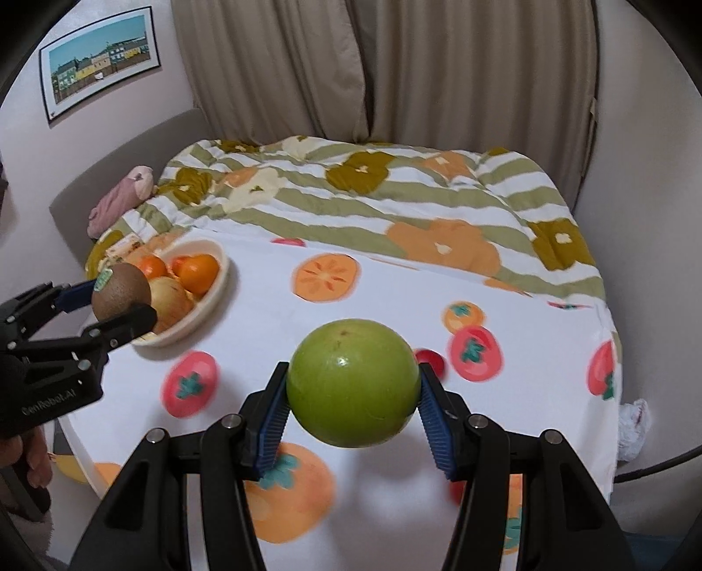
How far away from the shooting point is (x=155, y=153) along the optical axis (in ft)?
3.210

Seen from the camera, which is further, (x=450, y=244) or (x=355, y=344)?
(x=450, y=244)

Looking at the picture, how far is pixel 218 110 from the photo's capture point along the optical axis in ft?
3.899

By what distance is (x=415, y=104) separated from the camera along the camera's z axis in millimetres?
936

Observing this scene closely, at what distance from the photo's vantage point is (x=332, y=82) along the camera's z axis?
0.856 m

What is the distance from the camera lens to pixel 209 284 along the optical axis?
0.306 metres

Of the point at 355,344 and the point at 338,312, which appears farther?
the point at 338,312

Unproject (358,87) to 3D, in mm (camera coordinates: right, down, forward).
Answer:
(28, -851, 830)

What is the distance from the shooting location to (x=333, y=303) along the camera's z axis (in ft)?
0.986

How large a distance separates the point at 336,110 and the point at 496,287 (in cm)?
108.7

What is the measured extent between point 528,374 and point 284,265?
0.319m

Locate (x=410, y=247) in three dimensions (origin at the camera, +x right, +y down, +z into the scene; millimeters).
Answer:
(136, -124, 607)

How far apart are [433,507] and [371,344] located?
0.170 meters

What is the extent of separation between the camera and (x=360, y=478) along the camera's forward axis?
18.2 cm

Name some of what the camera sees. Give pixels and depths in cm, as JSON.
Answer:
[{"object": "large smooth green round fruit", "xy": [353, 389], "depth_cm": 8.6}]

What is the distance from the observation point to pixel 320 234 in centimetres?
70.3

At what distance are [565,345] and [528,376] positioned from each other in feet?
0.225

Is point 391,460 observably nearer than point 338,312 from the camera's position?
Yes
